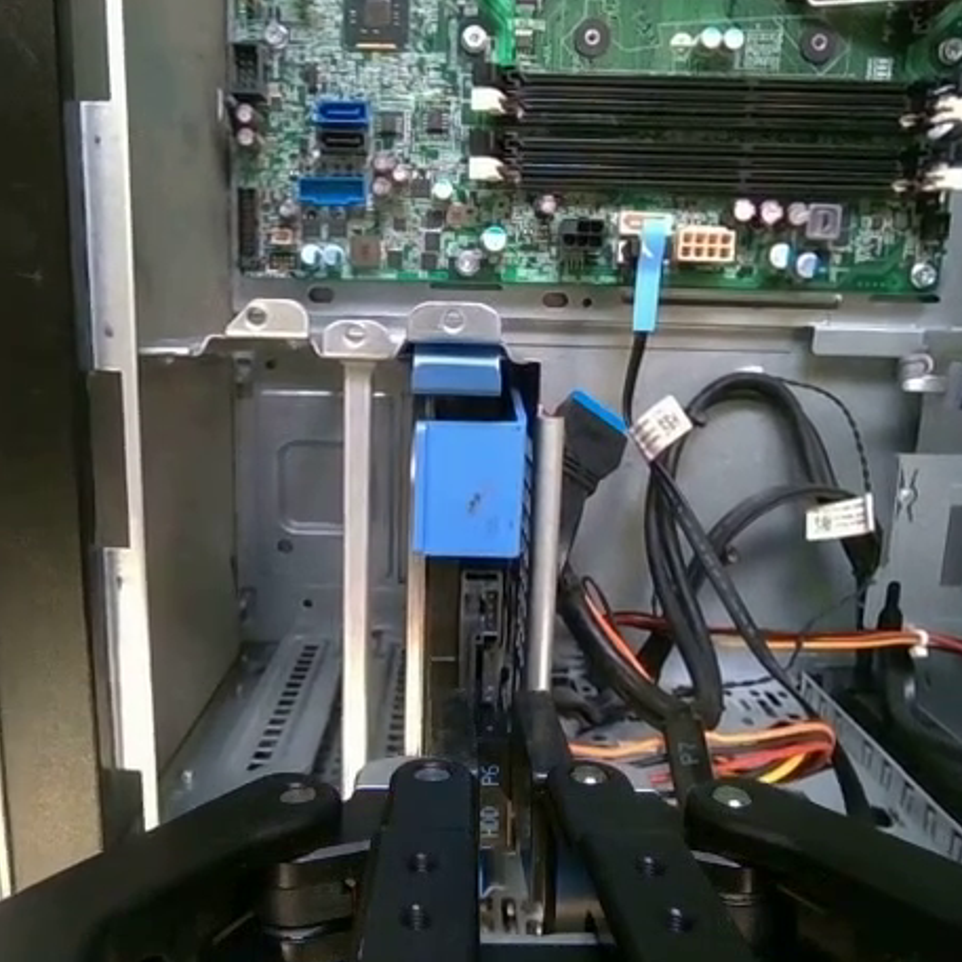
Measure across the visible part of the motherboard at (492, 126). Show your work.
Physical size: about 24.1 cm
Edges: (230, 120), (960, 137)
Size in the image = sqrt((960 - 230)^2 + (137 - 120)^2) = 730 px
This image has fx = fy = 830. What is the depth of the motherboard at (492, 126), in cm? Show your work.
Depth = focal length * physical size / size in the image = 830 * 24.1 / 730 = 27.4 cm
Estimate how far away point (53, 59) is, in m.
0.131
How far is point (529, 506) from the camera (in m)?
0.167
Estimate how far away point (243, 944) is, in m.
0.104
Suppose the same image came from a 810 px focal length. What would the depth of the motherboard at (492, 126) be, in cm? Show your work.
Depth = focal length * physical size / size in the image = 810 * 24.1 / 730 = 26.7 cm
